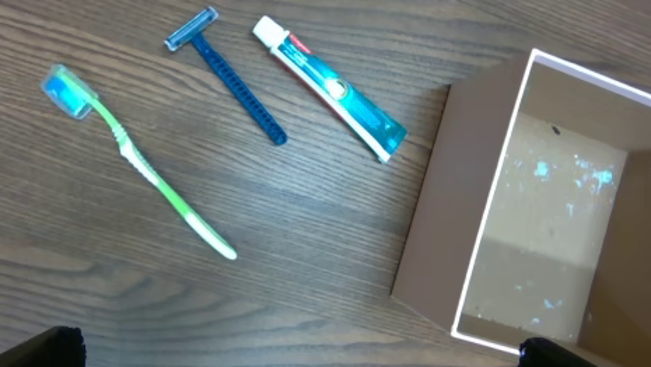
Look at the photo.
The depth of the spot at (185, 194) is 0.339 m.
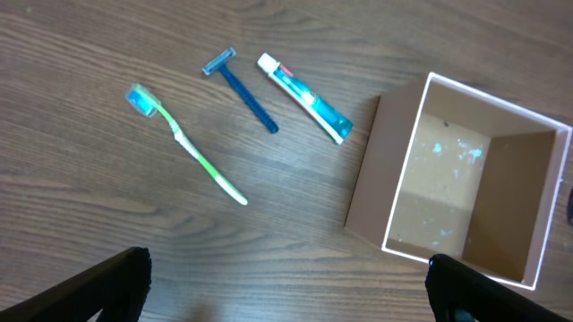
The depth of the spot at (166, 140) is 0.343 m.
